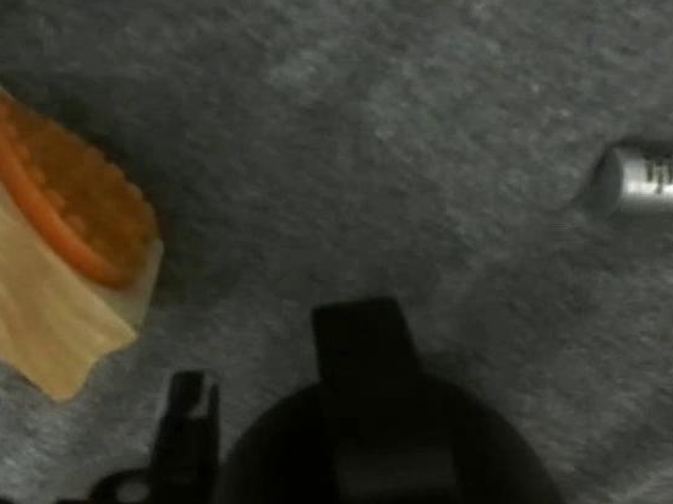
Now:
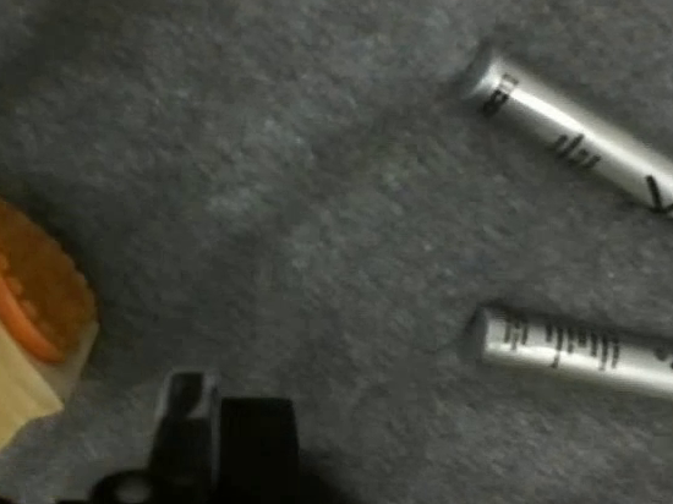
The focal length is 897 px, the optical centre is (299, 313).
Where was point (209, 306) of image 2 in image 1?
[286, 200]
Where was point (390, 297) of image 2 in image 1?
[498, 156]
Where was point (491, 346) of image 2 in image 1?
[631, 192]
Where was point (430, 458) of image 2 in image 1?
[566, 339]
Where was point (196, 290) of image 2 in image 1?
[268, 183]
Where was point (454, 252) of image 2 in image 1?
[568, 88]
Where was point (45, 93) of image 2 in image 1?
out of view
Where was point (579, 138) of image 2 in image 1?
out of view
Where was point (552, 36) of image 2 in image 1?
out of view
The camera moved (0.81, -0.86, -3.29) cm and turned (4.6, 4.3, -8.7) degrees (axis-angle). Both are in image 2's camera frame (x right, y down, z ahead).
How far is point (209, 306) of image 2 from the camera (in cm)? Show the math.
In image 1: (286, 200)
Lens distortion: small
Without the rotation = (286, 200) rotated by (-4.6, -4.3, 8.7) degrees = (231, 266)
Disparity in y = 266 − 306 = -40 px
Pixels from centre = 266 − 313 = -47 px
Depth = (focal length × move down − pixels from centre × move ahead) / disparity = (897 × (-0.86) − (-47) × (-3.29)) / (-40) = (-771.42 − 154.63) / (-40) = -926.05 / (-40) = 23.2 cm
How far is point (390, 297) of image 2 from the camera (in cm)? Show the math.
In image 1: (498, 156)
Lens distortion: small
Without the rotation = (498, 156) rotated by (-4.6, -4.3, 8.7) degrees = (443, 257)
Disparity in x = 443 − 390 = 53 px
Pixels from centre = 443 − 299 = 144 px
Depth = (focal length × move right − pixels from centre × move ahead) / disparity = (897 × 0.81 − 144 × (-3.29)) / 53 = (726.57 − (-473.76)) / 53 = 1200.33 / 53 = 22.6 cm
